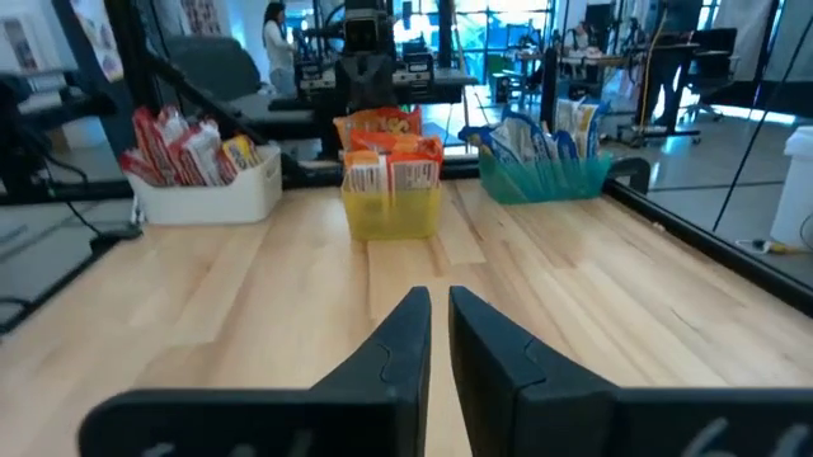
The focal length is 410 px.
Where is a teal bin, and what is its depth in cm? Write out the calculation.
Position in the image: (543, 182)
Edges: (480, 178), (603, 180)
Size in the image = √((603 − 480)² + (180 − 178)²) = 123 px
Real size ≈ 18.7 cm
Depth = focal length × real size ÷ size in the image = 410 × 18.7 ÷ 123 = 62.3 cm
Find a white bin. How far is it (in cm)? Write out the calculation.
Position in the image: (794, 210)
Edges: (788, 244), (808, 127)
Size in the image = √((808 − 788)² + (244 − 127)²) = 119 px
Real size ≈ 61.3 cm
Depth = focal length × real size ÷ size in the image = 410 × 61.3 ÷ 119 = 211.2 cm
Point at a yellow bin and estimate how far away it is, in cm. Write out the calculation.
Position in the image: (388, 216)
Edges: (346, 214), (439, 212)
Size in the image = √((439 − 346)² + (214 − 212)²) = 93 px
Real size ≈ 11.6 cm
Depth = focal length × real size ÷ size in the image = 410 × 11.6 ÷ 93 = 51.1 cm
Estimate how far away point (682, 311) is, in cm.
37.6
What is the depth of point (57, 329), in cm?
38.0
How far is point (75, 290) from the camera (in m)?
0.442
